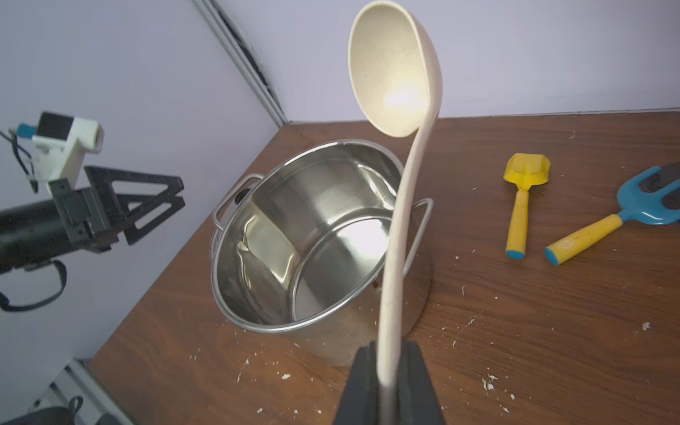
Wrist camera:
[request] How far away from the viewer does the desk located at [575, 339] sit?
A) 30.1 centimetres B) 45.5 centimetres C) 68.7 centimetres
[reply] A
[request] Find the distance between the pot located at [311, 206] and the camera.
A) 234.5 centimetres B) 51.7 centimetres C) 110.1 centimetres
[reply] B
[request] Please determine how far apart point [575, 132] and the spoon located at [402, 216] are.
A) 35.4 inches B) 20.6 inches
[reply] B
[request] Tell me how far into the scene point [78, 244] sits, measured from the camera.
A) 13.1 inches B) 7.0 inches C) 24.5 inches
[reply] A
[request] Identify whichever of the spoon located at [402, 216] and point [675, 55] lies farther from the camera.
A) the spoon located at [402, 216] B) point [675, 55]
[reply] B
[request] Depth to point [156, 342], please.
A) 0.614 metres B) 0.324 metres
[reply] A
